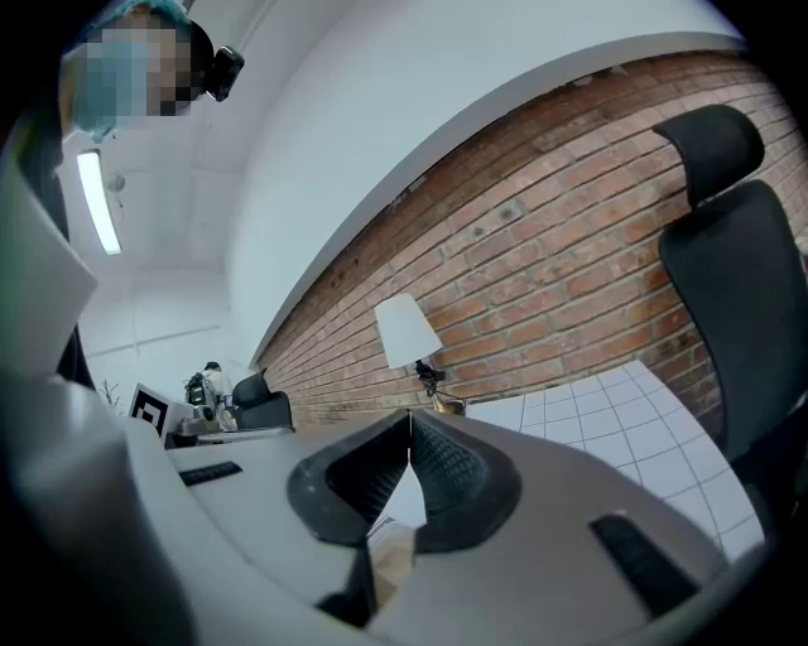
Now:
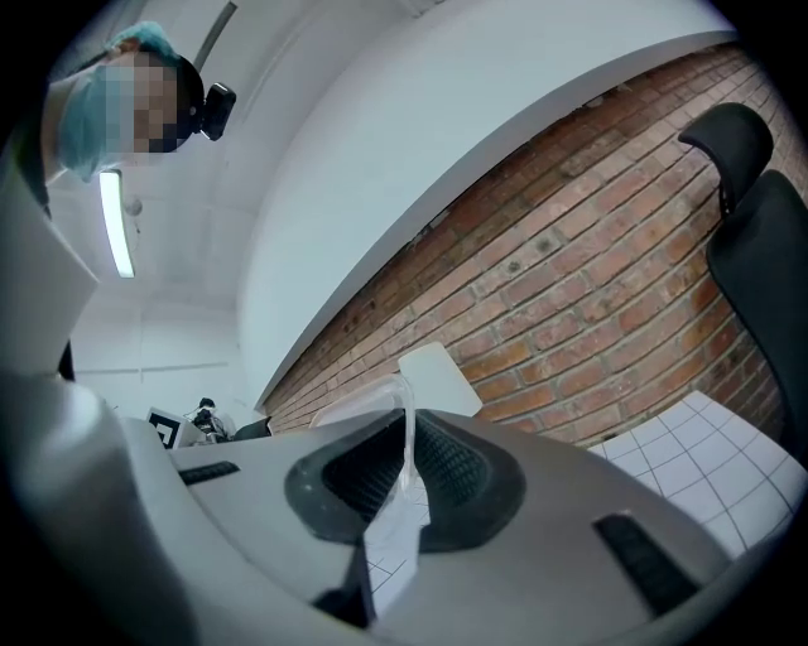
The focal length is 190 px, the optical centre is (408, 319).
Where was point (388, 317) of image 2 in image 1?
[369, 273]
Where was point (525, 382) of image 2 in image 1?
[480, 331]
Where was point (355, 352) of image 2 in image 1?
[341, 305]
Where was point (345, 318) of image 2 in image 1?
[331, 274]
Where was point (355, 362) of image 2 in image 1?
[341, 314]
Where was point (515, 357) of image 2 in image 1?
[473, 310]
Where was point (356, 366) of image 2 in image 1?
[342, 318]
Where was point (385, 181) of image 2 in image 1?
[367, 147]
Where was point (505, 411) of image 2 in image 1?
[463, 355]
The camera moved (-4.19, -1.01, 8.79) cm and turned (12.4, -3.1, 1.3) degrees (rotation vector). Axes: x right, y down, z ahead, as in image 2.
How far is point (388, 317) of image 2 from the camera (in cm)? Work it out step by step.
Match in image 1: (369, 273)
Lens distortion: small
Corrected for the turn = (369, 273) rotated by (-12.4, 3.1, -1.3) degrees = (380, 316)
Shift in x = 380 - 388 = -8 px, too small to triangulate
Depth by eye ≈ 65.3 cm
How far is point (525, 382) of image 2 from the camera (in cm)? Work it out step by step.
Match in image 1: (480, 331)
Lens distortion: too large to triangulate
Depth by eye ≈ 39.6 cm
